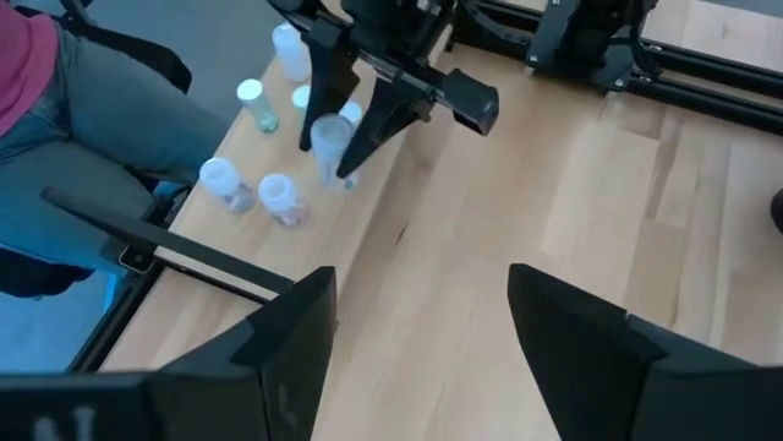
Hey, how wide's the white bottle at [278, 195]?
30mm, roughly.
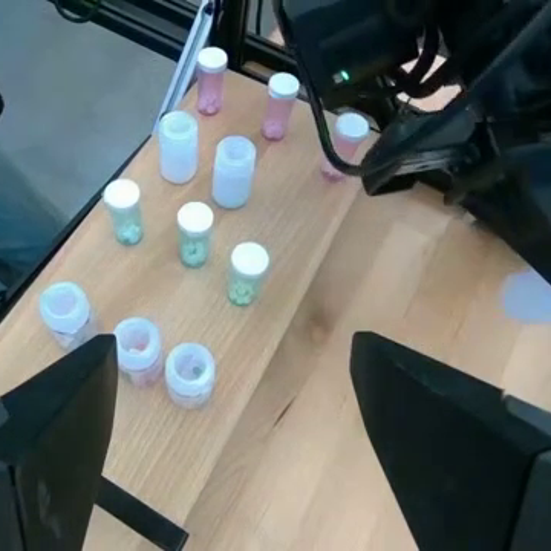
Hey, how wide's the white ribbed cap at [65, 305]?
33mm, roughly.
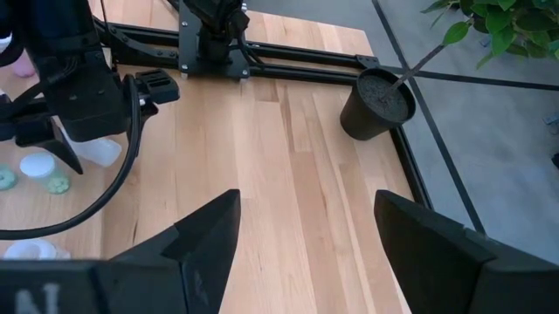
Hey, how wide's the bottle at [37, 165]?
27mm, roughly.
